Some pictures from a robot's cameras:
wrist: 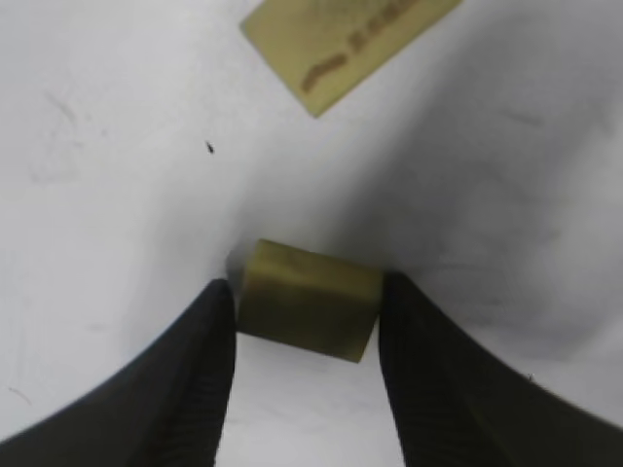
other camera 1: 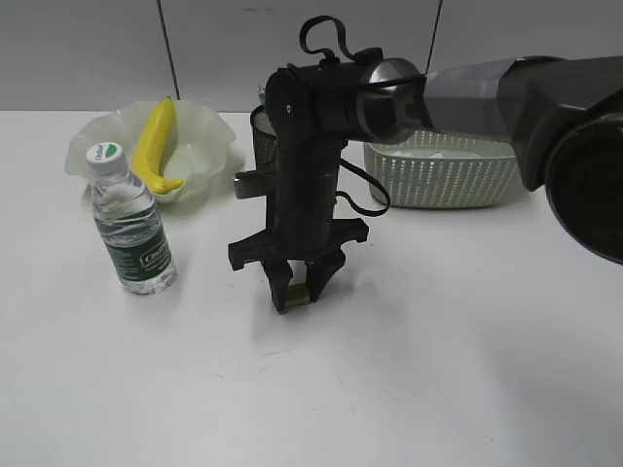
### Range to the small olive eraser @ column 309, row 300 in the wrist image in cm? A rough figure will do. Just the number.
11

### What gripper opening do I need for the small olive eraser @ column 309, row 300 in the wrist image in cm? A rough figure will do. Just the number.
3

